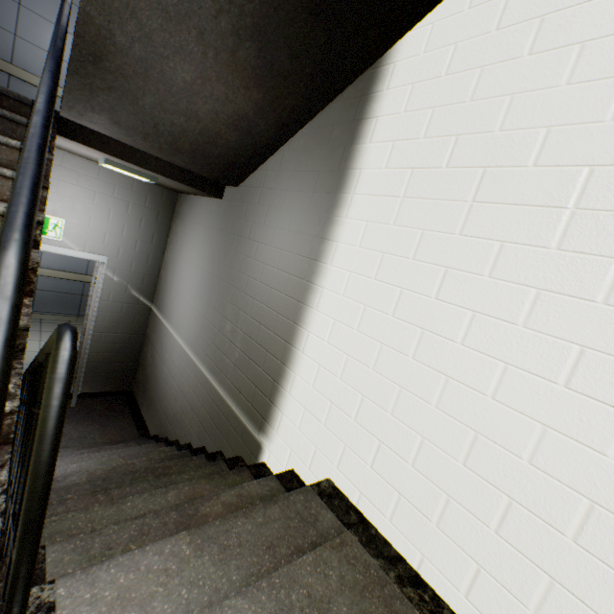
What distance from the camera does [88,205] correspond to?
4078 mm

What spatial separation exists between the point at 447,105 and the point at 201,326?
119 inches

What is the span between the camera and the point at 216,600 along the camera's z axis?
3.64 feet

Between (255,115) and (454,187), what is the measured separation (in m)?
1.71

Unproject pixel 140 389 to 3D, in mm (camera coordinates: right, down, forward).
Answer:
(-2660, 1326, 4906)

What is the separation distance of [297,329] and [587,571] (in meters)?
1.79

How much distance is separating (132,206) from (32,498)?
14.8 ft

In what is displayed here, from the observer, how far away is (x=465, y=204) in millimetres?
1519

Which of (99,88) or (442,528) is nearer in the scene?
(442,528)

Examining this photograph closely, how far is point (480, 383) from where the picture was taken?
138 centimetres

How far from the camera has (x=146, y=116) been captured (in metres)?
2.39

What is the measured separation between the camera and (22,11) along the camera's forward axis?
527 centimetres

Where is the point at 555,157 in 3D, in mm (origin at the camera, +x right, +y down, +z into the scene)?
(1032, -618, 1272)

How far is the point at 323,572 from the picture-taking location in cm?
133

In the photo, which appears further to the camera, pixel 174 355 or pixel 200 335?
pixel 174 355

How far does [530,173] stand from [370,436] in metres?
1.51

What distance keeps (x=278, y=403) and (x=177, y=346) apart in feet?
7.28

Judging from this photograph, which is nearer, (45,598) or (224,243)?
(45,598)

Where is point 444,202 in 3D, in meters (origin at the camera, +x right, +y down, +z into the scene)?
(0.72, -0.54, 1.60)

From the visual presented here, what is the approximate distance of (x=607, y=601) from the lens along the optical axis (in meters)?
1.02

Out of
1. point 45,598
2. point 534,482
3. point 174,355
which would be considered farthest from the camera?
point 174,355

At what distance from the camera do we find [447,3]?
1.73 m

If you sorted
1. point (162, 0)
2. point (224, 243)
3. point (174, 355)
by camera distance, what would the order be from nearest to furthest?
1. point (162, 0)
2. point (224, 243)
3. point (174, 355)
